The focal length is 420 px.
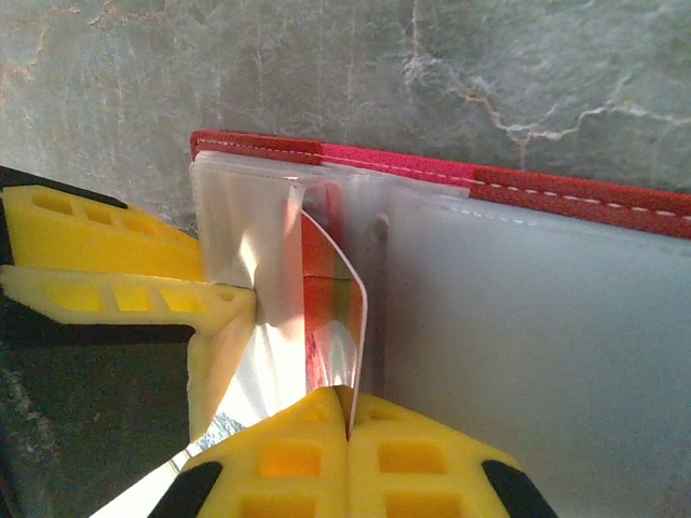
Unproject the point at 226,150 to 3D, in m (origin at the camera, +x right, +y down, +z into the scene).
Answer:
(-0.037, -0.032, 0.128)

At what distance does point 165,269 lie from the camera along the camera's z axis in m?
0.134

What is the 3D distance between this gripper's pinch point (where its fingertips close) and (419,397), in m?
0.016

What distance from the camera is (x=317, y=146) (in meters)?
0.105

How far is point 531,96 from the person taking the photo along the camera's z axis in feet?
0.229

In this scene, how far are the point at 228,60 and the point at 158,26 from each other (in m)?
0.045

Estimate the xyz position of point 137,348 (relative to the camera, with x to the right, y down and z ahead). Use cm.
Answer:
(-4.1, 1.8, 8.2)

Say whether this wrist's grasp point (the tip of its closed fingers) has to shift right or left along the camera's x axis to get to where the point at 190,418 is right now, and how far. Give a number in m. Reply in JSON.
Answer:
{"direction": "left", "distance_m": 0.039}

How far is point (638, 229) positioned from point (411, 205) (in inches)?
1.52

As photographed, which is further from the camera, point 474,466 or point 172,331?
point 172,331

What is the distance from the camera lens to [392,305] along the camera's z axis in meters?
0.093

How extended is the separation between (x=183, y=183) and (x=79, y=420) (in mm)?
100

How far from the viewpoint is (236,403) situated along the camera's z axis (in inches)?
5.88

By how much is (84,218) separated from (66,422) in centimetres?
6.1

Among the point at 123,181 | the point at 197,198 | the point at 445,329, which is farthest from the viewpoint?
the point at 123,181

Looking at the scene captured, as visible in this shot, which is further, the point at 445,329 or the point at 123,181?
the point at 123,181

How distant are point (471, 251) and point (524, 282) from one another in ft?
0.035

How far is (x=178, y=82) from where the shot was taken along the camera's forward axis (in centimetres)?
14.5

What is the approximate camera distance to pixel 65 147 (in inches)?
9.93

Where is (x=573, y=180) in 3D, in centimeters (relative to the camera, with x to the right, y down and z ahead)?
(3.6, -1.2, 6.7)

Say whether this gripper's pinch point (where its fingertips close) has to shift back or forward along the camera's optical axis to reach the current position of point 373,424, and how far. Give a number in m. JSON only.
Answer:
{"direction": "back", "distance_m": 0.018}

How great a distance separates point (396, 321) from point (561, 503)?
0.046 meters

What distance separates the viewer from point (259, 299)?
0.123 meters

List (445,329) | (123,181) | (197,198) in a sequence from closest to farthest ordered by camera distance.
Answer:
1. (445,329)
2. (197,198)
3. (123,181)

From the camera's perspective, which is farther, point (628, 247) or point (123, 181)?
point (123, 181)

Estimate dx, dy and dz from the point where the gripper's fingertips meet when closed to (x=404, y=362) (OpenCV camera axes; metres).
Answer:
(0.012, -0.011, 0.001)

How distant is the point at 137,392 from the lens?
0.087 metres
